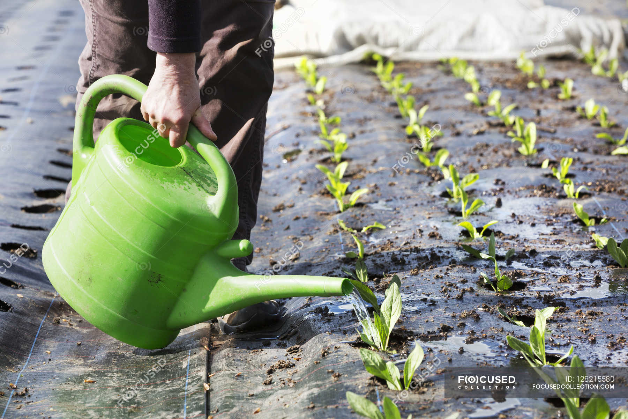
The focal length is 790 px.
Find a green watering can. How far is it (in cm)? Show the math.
Pixel: (155, 233)
Opposite edges: (75, 130), (223, 313)
Apparent size = √((223 − 75)² + (313 − 130)²) = 235 px
Physical size ≈ 36.5 cm
Depth = focal length × physical size ÷ apparent size = 790 × 36.5 ÷ 235 = 122.7 cm
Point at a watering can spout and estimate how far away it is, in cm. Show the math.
Pixel: (242, 287)
Opposite edges: (179, 295), (348, 279)
Apparent size = √((348 − 179)² + (295 − 279)²) = 170 px
Physical size ≈ 26.3 cm
Depth = focal length × physical size ÷ apparent size = 790 × 26.3 ÷ 170 = 122.2 cm
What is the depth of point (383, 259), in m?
1.58
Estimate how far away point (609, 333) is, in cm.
124.8
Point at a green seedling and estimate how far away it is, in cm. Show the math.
Pixel: (383, 318)
Opposite edges: (371, 346), (398, 277)
Apparent size = √((398 − 371)² + (346 − 277)²) = 74 px
Physical size ≈ 11.4 cm
Depth = focal length × physical size ÷ apparent size = 790 × 11.4 ÷ 74 = 121.7 cm
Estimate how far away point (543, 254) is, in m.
1.54
